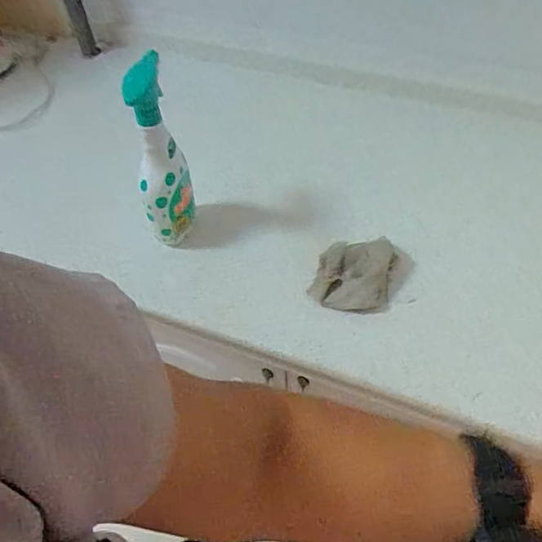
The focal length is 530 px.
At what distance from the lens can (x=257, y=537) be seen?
0.312 m

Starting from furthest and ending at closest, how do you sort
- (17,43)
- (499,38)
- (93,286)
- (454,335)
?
(17,43) > (499,38) > (454,335) > (93,286)

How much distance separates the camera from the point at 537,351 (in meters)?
0.635

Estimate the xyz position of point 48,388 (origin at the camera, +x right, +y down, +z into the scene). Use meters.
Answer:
(-0.091, 0.048, 0.216)

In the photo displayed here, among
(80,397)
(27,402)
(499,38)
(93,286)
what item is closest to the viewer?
(27,402)

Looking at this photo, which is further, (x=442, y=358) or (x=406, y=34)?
(x=406, y=34)

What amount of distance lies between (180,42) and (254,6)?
0.776 feet

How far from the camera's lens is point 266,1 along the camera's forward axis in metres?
0.809

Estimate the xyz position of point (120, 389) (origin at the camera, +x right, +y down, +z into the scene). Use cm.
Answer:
(-7.0, 5.5, 24.7)

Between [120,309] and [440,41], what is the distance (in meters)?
0.800

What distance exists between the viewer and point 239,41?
953mm

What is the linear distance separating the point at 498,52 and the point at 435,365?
1.811 feet

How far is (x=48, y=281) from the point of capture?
0.245 meters

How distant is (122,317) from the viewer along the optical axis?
0.261 meters

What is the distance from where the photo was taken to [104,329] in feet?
0.828

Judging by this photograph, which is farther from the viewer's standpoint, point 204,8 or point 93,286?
point 204,8

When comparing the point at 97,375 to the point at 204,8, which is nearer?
the point at 97,375

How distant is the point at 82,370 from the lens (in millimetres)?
235

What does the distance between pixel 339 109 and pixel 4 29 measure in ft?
2.384

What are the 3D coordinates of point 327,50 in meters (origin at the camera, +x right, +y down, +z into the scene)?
(0.098, -0.381, 0.911)

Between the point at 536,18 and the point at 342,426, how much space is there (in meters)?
0.806

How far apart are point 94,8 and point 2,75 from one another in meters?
0.352

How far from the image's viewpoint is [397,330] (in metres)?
0.663
